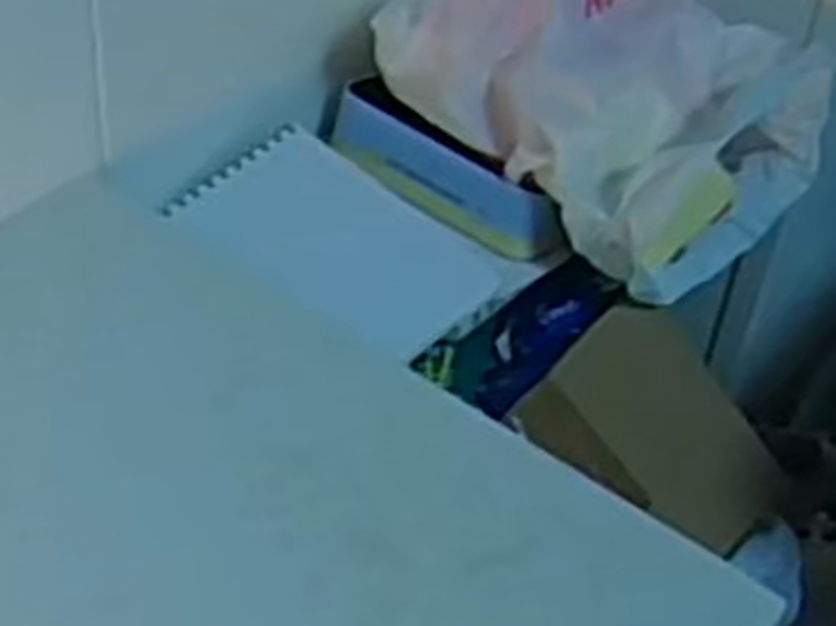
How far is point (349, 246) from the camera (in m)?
1.018
